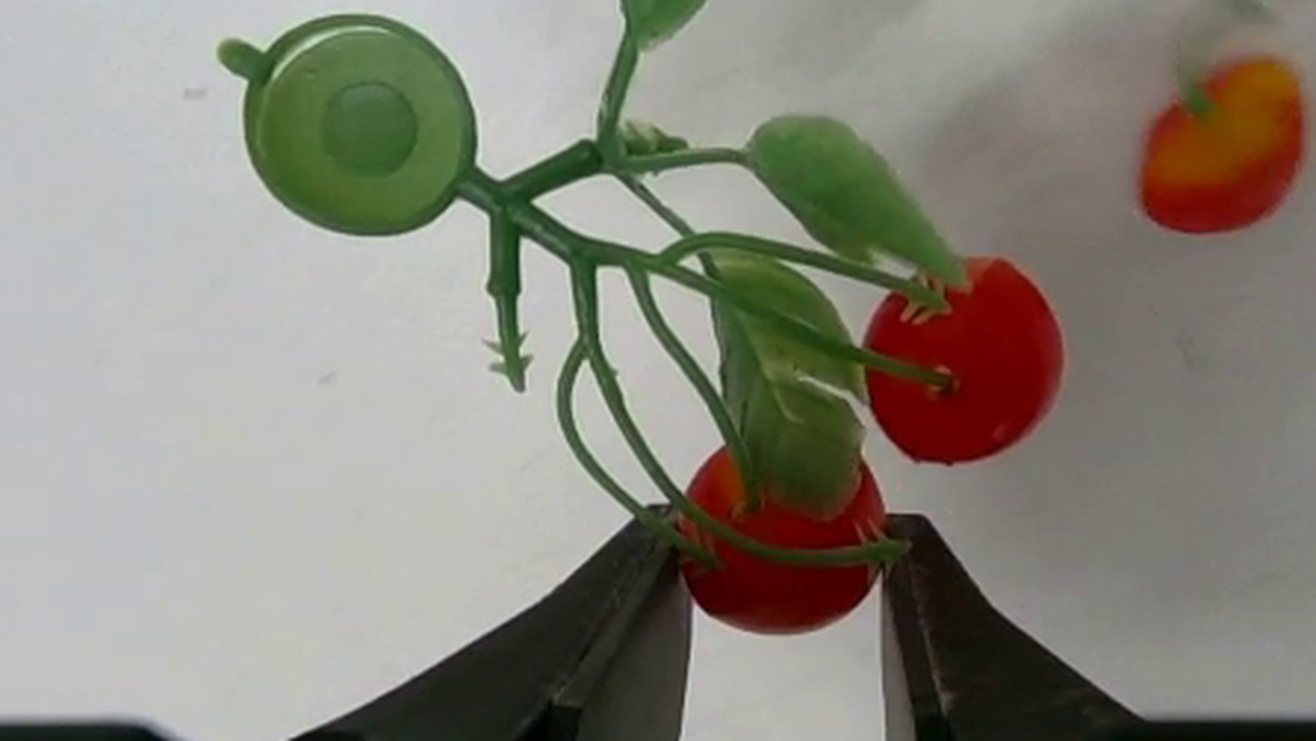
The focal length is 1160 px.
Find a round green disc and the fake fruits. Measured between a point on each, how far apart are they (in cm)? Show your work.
Round green disc: at (358, 125), depth ≈ 11.4 cm
Fake fruits: at (963, 361), depth ≈ 13.1 cm
Difference in the image plane ≈ 6.6 cm
Depth difference = 13.1 - 11.4 = 1.7 cm
Distance = sqrt(difference in the image plane^2 + depth difference^2) = sqrt(6.6^2 + 1.7^2) = 6.8 cm
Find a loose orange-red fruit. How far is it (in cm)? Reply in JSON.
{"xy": [1223, 146], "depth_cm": 16.8}
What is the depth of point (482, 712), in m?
0.082
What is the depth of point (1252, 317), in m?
0.185
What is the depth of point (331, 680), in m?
0.301
